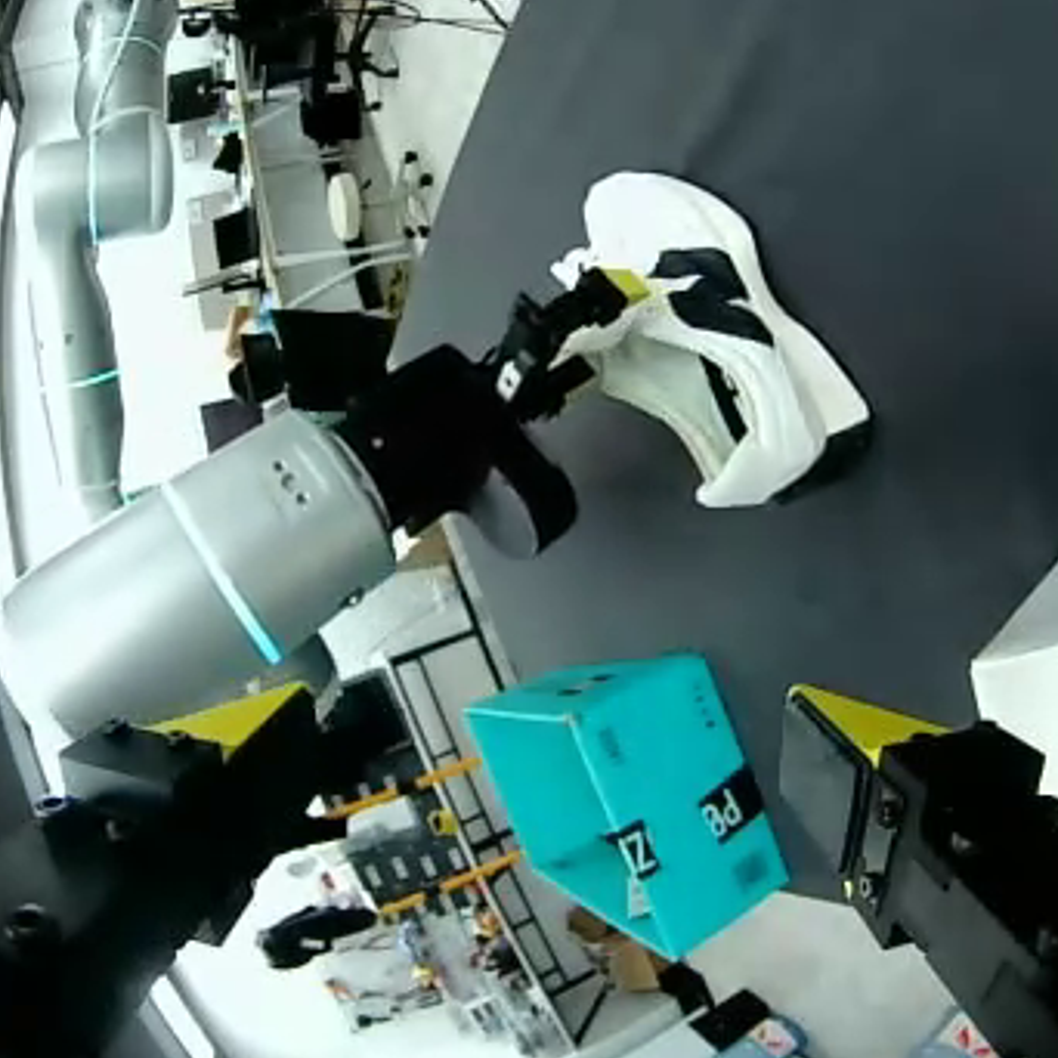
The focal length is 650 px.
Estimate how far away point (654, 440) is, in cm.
59.9
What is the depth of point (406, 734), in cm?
268.6
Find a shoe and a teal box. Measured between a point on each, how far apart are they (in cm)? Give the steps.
Shoe: at (703, 351), depth ≈ 39.0 cm
Teal box: at (623, 778), depth ≈ 53.5 cm
Difference in the image plane ≈ 35.6 cm
Depth difference = 53.5 − 39.0 = 14.5 cm
Straight-line distance = √(difference in the image plane² + depth difference²) = √(35.6² + 14.5²) = 38.4 cm
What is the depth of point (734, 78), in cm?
39.8
